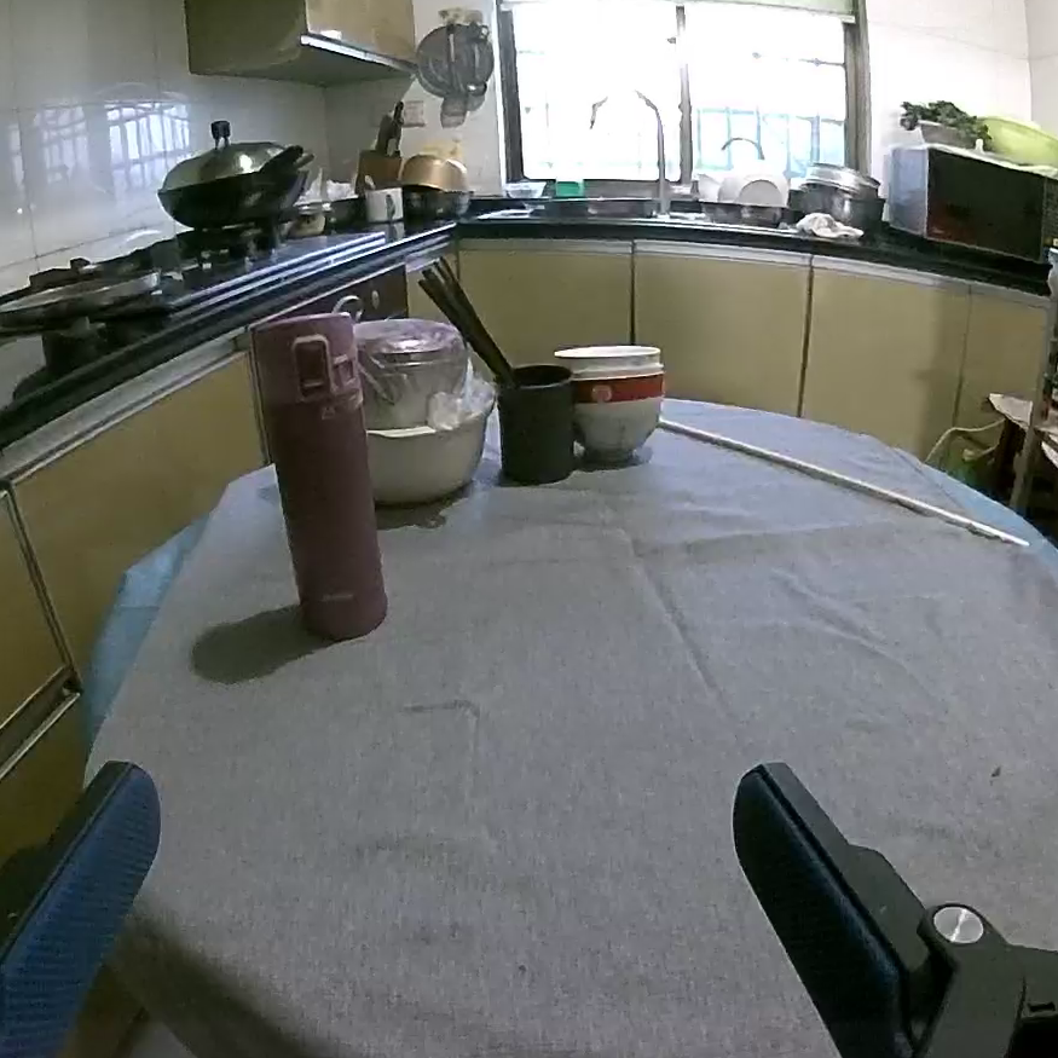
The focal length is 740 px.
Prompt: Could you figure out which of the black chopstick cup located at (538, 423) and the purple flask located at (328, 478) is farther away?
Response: The black chopstick cup is deeper.

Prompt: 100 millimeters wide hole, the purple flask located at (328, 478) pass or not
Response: yes

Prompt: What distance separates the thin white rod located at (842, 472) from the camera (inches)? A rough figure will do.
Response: Approximately 28 inches.

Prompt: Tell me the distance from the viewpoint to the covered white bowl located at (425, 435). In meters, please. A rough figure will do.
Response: Approximately 0.65 meters.

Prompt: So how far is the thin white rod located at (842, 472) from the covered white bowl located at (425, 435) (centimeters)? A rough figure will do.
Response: Looks like 46 centimeters.

